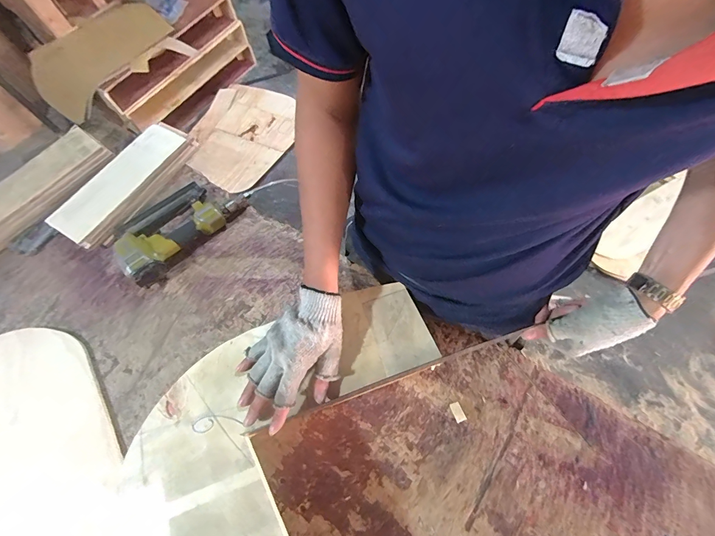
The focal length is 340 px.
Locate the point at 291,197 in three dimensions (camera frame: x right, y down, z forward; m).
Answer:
(-0.312, -0.336, 1.643)

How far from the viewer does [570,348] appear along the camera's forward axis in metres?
0.467

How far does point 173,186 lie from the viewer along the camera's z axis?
0.777 metres

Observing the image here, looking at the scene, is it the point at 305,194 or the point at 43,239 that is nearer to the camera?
the point at 305,194

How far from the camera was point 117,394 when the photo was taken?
59.0 centimetres

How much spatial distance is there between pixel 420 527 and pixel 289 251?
50.5 cm

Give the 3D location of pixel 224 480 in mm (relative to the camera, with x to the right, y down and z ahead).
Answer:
(-168, 269, 429)

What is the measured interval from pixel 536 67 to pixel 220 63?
1982mm

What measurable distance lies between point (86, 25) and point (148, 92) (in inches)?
14.46

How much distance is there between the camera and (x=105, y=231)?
0.698 metres

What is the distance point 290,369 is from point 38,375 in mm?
507

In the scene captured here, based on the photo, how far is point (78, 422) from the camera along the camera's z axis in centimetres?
56.9

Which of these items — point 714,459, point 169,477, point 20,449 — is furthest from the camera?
point 714,459

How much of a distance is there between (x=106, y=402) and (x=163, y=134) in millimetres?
554

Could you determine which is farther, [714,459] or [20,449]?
[714,459]

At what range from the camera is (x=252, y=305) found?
645mm

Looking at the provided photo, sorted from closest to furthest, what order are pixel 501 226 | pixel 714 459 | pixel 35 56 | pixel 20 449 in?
pixel 501 226, pixel 20 449, pixel 714 459, pixel 35 56

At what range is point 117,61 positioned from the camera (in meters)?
1.689

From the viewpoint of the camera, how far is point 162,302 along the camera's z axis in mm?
658

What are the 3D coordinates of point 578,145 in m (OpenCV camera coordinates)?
(0.156, -0.086, 0.241)

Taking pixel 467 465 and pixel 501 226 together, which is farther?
pixel 467 465

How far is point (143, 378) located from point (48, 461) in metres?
0.169

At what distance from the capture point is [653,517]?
1.539 ft
